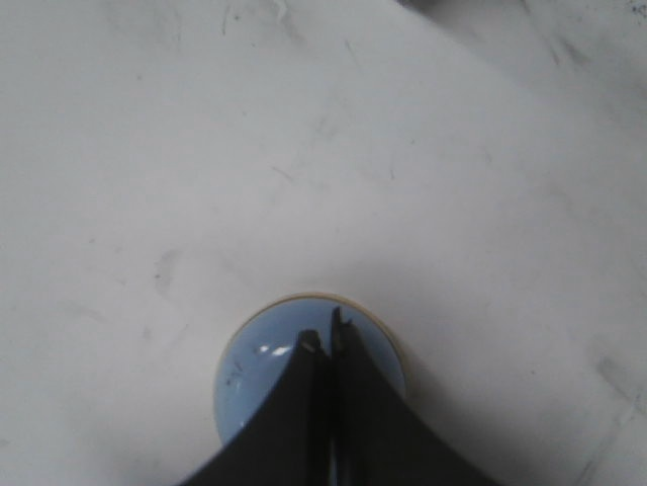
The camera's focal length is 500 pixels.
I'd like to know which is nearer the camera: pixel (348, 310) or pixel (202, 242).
Pixel (348, 310), by the look of it.
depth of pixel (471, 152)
About 18.3cm from the camera.
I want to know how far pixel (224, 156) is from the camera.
Somewhere near 18.4cm.
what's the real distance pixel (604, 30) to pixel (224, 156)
approx 15.1cm
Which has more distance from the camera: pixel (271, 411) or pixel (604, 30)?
Pixel (604, 30) lies farther out.
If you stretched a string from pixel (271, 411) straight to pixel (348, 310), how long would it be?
The distance is about 7.4cm.
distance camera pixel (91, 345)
Pixel (91, 345) sits about 17.4cm away.
